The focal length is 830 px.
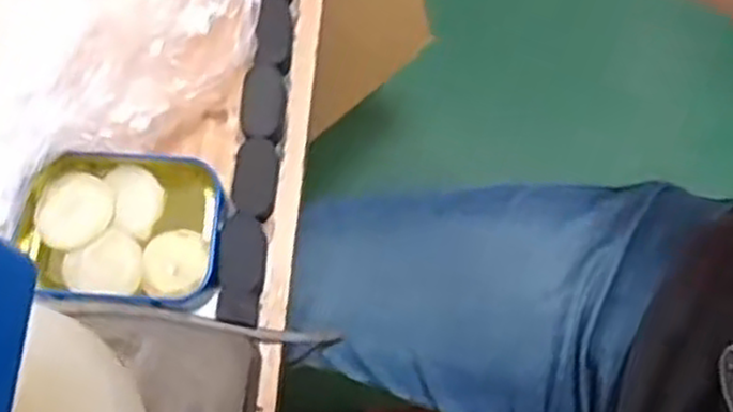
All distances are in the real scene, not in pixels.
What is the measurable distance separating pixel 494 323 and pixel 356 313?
9.0cm

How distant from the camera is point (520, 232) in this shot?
0.536 metres

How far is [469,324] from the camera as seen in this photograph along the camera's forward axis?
53.0cm

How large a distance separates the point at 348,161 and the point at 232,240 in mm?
810

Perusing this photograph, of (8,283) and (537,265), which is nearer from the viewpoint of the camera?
(8,283)

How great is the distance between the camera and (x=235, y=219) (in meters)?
0.385

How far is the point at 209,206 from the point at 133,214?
0.037 m

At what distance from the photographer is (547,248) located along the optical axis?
0.530m

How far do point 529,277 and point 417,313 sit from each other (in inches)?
2.93

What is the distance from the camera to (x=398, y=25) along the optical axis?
2.975 ft

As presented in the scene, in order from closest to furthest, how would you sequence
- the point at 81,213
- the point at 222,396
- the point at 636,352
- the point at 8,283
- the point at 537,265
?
1. the point at 8,283
2. the point at 222,396
3. the point at 81,213
4. the point at 636,352
5. the point at 537,265

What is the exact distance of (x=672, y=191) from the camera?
57.9 cm

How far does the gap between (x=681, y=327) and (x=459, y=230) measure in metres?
0.152

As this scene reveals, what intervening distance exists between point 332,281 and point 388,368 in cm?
7.7

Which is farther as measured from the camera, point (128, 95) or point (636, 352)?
point (636, 352)

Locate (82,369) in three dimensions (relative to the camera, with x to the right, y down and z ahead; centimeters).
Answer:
(-7.8, 4.5, 22.4)

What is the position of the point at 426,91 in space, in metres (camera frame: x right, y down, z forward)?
(0.088, -0.168, 1.225)

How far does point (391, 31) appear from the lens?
0.906m

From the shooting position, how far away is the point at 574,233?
1.767 ft

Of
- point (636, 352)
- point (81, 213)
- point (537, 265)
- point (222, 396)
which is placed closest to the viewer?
point (222, 396)

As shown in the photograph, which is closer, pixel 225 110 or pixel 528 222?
pixel 225 110

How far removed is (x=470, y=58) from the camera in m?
1.237

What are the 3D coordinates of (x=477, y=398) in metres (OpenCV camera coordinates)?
(0.074, 0.129, 0.552)
